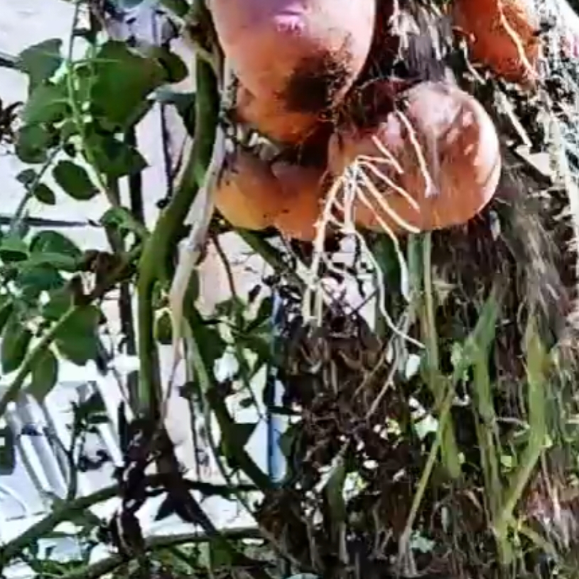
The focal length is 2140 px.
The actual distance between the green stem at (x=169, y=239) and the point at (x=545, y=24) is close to 9.8 in.
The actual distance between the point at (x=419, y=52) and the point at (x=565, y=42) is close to 3.7 in.
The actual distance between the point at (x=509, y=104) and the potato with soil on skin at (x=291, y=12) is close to 7.7 in.
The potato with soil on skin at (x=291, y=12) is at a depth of 35.8 in.
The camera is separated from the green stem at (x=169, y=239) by 45.4 in.
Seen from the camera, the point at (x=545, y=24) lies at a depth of 41.1 in.
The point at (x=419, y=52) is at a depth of 39.0 in.
